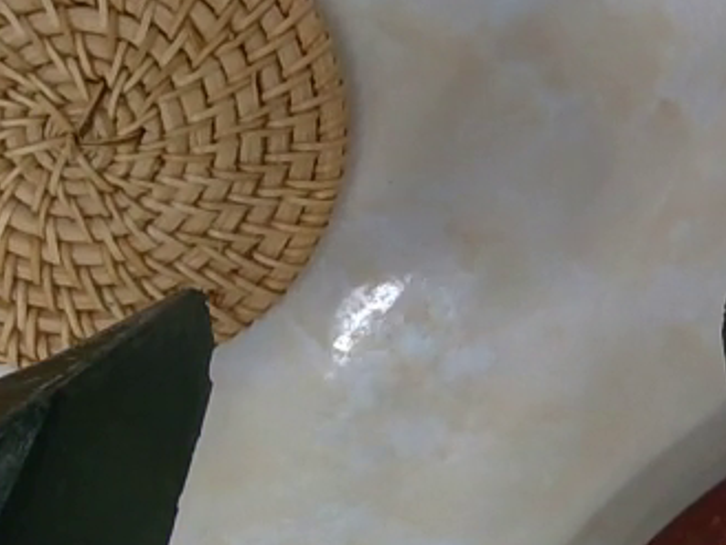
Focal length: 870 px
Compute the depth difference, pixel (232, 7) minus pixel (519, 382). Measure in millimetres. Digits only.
-38
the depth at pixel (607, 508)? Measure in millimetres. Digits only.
217
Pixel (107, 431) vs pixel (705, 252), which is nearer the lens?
pixel (107, 431)
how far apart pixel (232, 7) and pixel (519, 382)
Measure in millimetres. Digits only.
105
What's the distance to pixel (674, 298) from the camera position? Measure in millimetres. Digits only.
199
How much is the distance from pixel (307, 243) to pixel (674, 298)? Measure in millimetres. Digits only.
87
